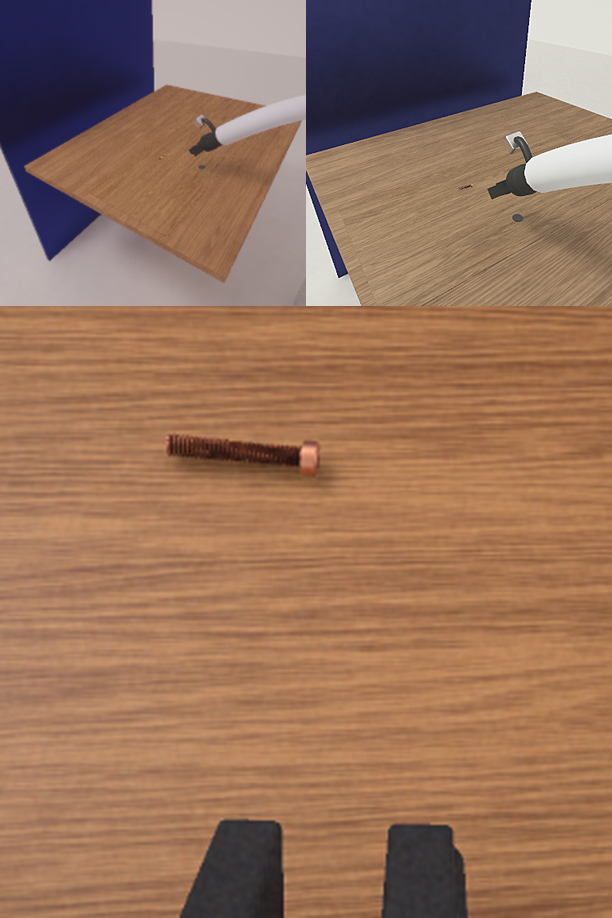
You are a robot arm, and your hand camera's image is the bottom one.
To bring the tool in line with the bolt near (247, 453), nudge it left.
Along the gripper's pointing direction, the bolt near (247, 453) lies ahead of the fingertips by 126 millimetres.
